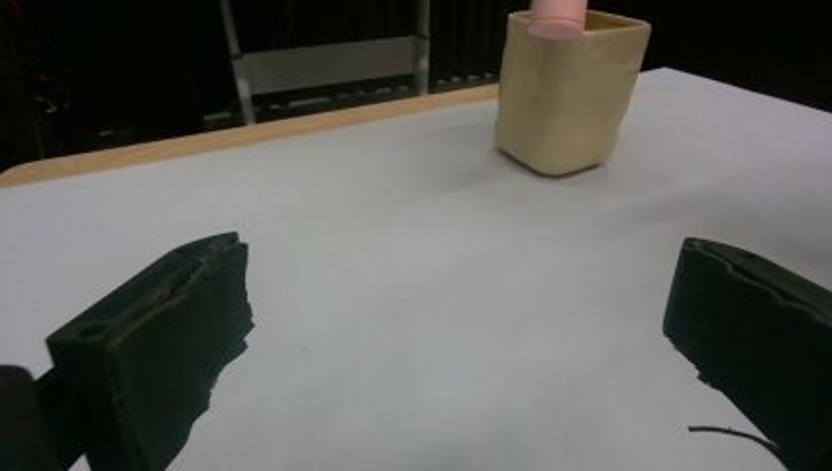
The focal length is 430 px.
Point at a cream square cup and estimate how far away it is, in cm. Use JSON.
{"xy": [568, 77], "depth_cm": 29.5}
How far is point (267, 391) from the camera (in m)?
0.19
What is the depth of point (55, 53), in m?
1.51
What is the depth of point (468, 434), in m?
0.17
